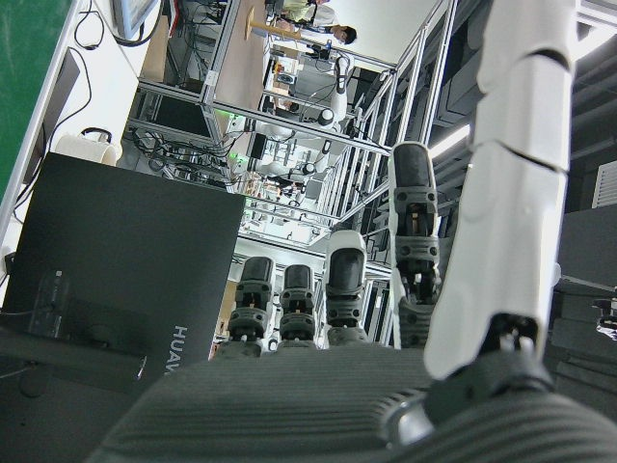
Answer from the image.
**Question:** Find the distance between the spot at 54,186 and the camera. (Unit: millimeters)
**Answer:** About 675 mm.

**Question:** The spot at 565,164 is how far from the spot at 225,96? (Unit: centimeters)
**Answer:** About 269.0 cm.

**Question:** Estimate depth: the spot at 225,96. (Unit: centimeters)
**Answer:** About 259.7 cm.

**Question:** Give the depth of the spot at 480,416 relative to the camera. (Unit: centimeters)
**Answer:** About 6.3 cm.

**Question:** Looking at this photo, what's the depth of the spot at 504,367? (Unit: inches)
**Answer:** About 2.7 in.

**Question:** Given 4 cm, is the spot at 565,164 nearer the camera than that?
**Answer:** Nope.

